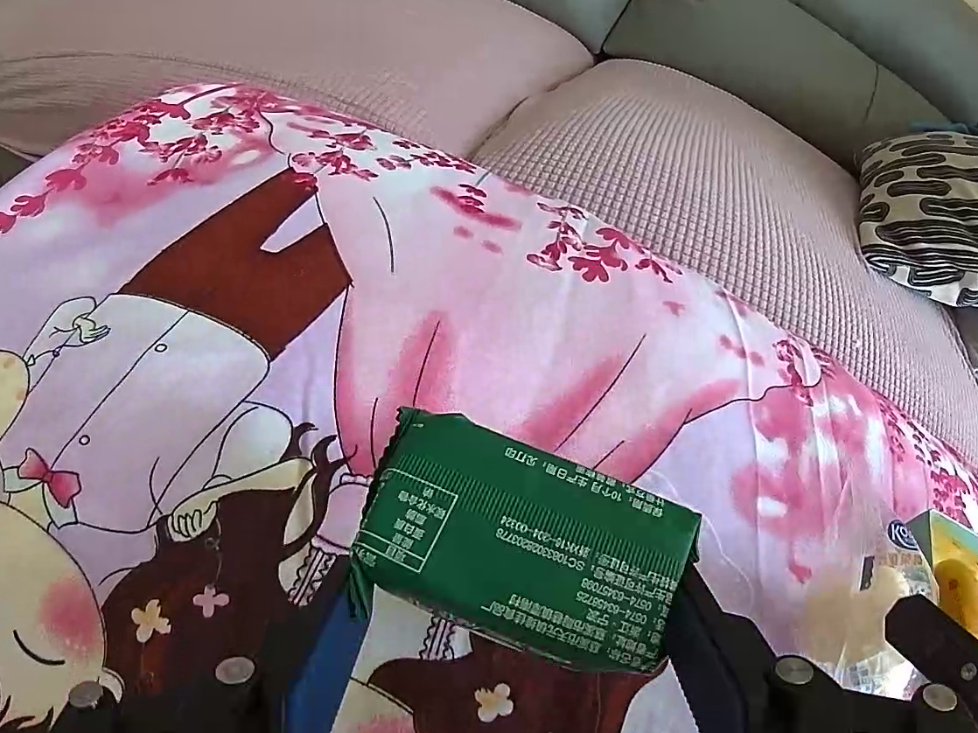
Is the pink cartoon-print cloth seen at 139,384 on the right-hand or left-hand side of the green snack packet in this picture? Format: JSON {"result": "left"}
To get the green snack packet to the pink cartoon-print cloth seen at 139,384, which way does it have to go in the frame: down or up? Format: JSON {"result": "up"}
Compared with the patterned pillow seen at 921,206, is the green snack packet farther from the camera or closer to it? Format: JSON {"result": "closer"}
Fingers open to 3 inches. Is the green snack packet narrow enough for them? Format: JSON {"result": true}
which way must the patterned pillow seen at 921,206 travel sideways to end up centred in the photo? Format: JSON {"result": "left"}
If the gripper picked up the patterned pillow seen at 921,206, would it bring it closer to the camera or farther from the camera to place it at the pink cartoon-print cloth seen at 139,384? Format: JSON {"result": "closer"}
